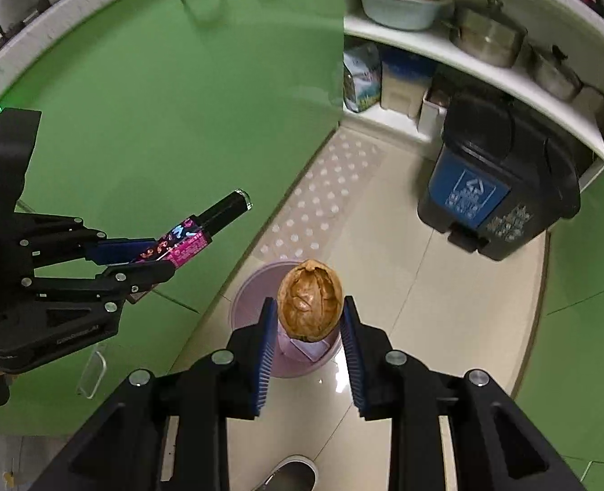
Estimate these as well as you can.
### How much farther away does the surface at <475, 254> sit than the surface at <158, 123> in mm?
roughly 451 mm

### How far from the camera would you say the surface at <279, 32> is in mm?
roughly 426 mm

### What distance separates the surface at <420, 191> from the camera in mm?
roughly 881 mm

### Can you tell if the surface at <543, 230> is closer to the camera than the surface at <442, 333>? True or false?
true

### The surface at <301, 82> closer than 1300 mm to the lens? True or false?
true

### Estimate the true distance between the surface at <420, 191> and the surface at <442, 333>. Use mm.
roughly 474 mm

### For the log: distance between the surface at <475, 254> and the surface at <279, 32> in mm?
roughly 828 mm

